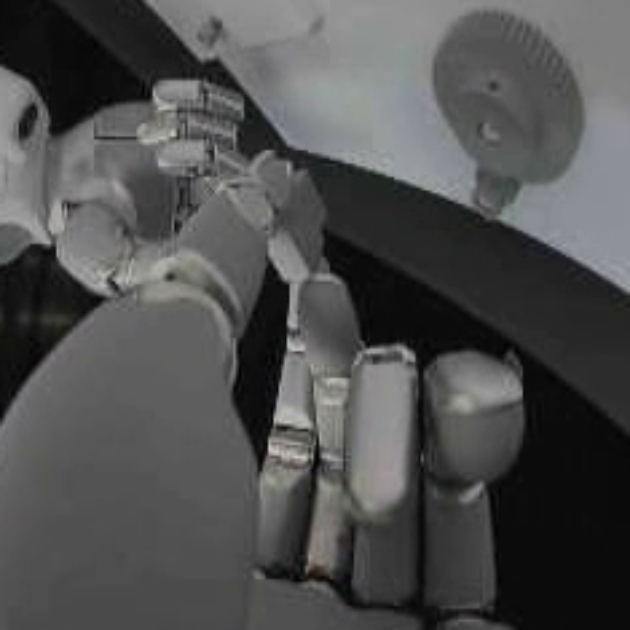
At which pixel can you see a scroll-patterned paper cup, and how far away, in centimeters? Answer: This image doesn't seem to have a scroll-patterned paper cup in it.
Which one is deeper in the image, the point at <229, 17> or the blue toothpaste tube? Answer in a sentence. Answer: I don't see the blue toothpaste tube anywhere in the frame.
